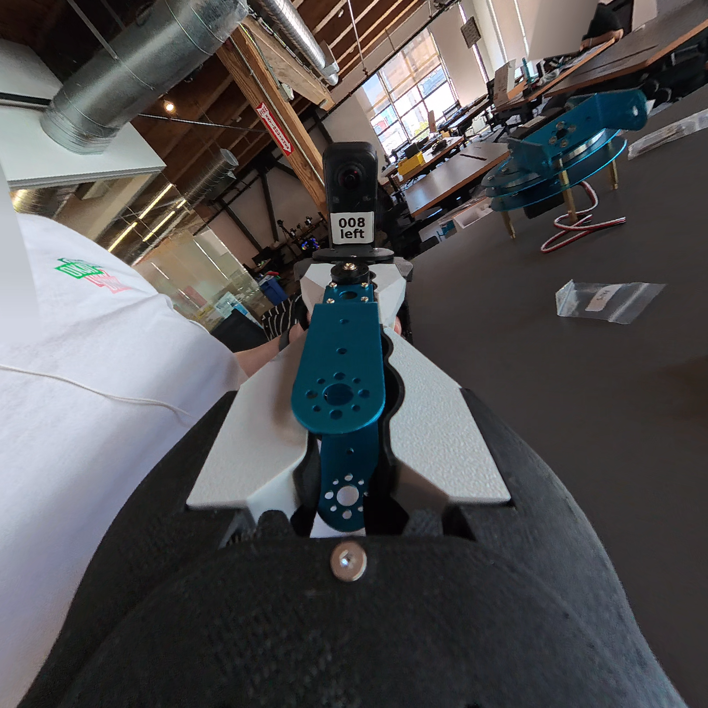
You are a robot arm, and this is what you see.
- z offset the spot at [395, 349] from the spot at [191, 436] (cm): 3.6
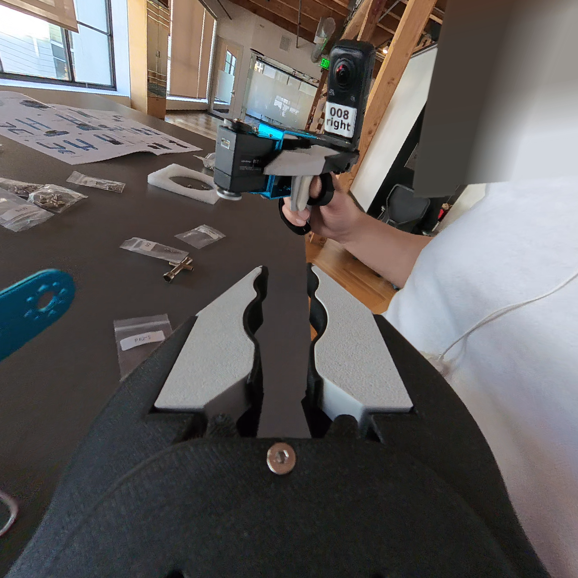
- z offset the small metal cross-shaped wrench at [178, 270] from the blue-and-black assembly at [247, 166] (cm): 8.0
